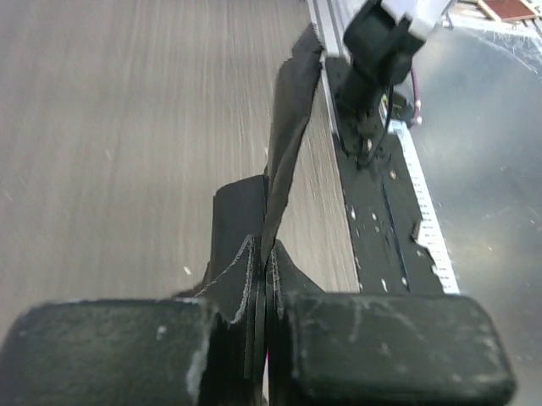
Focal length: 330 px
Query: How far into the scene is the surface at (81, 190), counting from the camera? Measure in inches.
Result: 14.4
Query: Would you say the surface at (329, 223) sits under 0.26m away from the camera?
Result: no
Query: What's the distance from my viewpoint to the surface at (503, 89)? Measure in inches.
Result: 24.0
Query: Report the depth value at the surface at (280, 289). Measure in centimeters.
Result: 8.7
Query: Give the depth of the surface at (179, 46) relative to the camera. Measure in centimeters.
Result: 49.9
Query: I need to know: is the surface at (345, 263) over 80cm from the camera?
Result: no
